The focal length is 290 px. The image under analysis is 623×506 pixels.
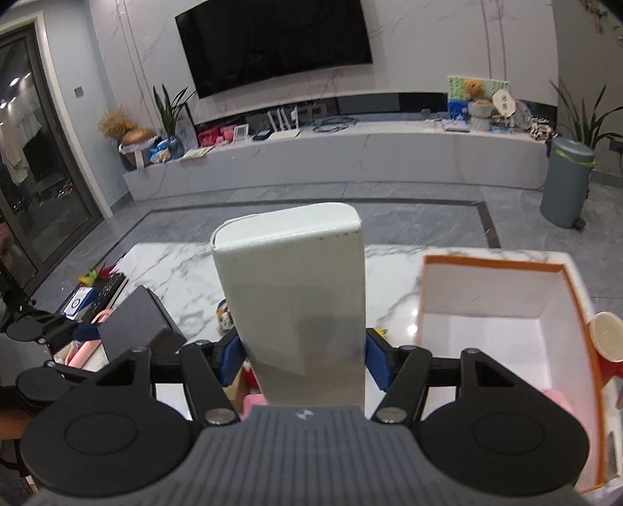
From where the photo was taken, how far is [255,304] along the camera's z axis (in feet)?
0.329

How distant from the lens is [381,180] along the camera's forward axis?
156.9 centimetres

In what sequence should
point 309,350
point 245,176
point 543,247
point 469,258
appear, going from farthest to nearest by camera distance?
1. point 245,176
2. point 543,247
3. point 469,258
4. point 309,350

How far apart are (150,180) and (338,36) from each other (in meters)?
1.768

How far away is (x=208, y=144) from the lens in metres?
1.898

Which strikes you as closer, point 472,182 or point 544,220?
point 544,220

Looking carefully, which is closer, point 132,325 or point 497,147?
point 132,325

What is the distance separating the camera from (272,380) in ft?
0.393

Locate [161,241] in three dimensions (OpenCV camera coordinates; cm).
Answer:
(-87.9, -12.7, 158.9)

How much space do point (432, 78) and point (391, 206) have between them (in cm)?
81.0

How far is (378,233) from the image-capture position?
1.221 metres

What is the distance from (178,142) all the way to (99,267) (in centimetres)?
105.8

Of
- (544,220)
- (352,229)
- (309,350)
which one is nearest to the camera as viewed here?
(352,229)

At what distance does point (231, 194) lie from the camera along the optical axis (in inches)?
72.94

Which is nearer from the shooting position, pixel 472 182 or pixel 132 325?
pixel 132 325

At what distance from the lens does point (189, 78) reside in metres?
1.623

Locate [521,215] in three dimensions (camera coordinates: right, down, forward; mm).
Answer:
(1030, -224, 1117)

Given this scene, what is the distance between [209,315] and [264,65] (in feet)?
5.051

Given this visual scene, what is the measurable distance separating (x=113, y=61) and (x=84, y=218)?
1.442 metres

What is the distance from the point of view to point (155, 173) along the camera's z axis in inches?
78.72

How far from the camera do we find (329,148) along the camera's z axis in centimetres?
153.2

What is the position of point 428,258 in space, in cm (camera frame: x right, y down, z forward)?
(14.9, -0.5, 34.0)

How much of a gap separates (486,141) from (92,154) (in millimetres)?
2910
